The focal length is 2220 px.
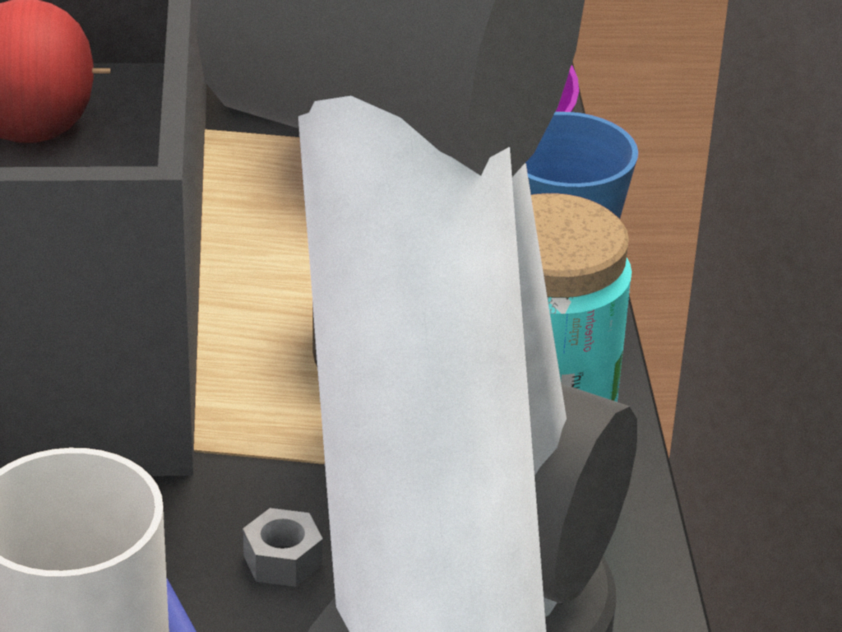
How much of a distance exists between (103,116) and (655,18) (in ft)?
6.657

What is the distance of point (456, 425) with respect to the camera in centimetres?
66.8

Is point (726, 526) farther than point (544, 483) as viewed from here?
Yes

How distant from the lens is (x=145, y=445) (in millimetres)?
1059

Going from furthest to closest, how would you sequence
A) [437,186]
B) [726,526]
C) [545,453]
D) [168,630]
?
[726,526]
[168,630]
[545,453]
[437,186]

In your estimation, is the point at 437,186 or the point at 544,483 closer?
the point at 437,186

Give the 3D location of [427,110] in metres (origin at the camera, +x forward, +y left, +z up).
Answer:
(0.656, -0.002, 0.061)

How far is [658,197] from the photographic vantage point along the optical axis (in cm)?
287.6

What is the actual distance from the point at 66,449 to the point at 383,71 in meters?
0.330

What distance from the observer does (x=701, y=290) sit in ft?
6.095

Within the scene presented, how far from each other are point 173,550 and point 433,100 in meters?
0.431

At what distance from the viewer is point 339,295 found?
676 mm

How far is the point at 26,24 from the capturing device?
1.253m

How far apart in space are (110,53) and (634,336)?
40.4 cm

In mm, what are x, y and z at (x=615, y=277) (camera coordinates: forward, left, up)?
(988, -87, 17)

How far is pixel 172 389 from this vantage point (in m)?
1.040

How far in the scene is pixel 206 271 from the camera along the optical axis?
3.955 ft

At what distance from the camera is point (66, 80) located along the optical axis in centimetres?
125.8

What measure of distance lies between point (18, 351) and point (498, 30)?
0.437 metres

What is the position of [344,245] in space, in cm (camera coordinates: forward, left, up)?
(67.3, 2.3, 2.1)

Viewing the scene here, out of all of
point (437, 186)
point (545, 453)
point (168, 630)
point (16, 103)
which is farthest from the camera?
point (16, 103)

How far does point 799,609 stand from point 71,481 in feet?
2.424
